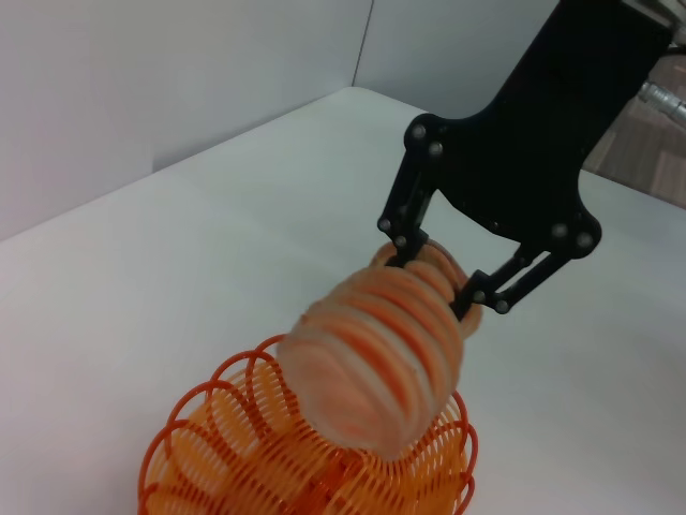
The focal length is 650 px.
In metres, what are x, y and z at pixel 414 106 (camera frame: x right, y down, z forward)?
(0.101, -0.197, 0.838)

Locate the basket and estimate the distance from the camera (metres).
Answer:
(214, 461), 0.293 metres

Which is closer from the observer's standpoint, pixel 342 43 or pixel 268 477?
pixel 268 477

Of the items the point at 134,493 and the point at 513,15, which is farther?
the point at 513,15

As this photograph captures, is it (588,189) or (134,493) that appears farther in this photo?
(588,189)

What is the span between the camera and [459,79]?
80.0 cm

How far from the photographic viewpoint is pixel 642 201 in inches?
27.93

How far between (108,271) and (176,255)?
0.05 m

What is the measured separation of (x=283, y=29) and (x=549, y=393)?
41.0 centimetres

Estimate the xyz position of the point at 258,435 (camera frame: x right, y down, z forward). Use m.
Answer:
(-0.037, 0.084, 0.315)

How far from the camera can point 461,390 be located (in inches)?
15.83

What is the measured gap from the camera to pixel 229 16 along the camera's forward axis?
0.54m

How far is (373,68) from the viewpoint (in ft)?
2.71

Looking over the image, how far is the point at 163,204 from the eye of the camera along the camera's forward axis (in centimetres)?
50.5

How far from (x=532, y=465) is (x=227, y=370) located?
0.582 ft

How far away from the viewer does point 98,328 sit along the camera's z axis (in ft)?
1.25

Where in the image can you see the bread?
(375, 365)

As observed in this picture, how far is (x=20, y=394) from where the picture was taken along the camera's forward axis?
33.2 centimetres

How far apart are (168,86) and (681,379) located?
431 mm
